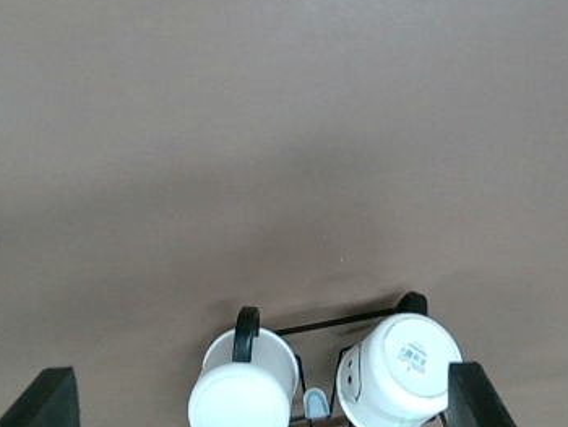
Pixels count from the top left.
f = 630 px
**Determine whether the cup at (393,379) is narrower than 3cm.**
nope

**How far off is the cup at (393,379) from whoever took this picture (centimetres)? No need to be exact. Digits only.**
52

